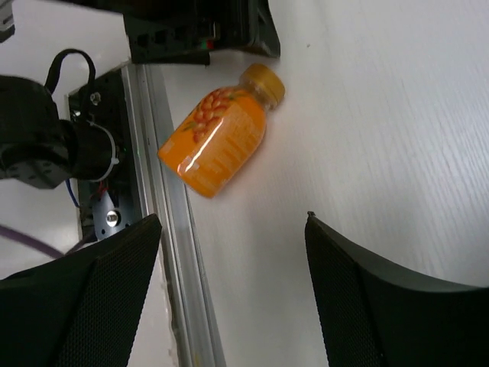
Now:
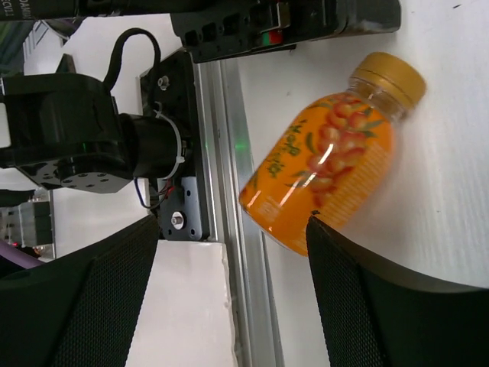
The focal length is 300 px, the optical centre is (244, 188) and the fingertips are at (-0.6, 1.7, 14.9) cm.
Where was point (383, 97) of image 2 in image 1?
[259, 92]
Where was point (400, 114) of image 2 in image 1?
[270, 106]
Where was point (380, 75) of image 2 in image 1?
[258, 78]
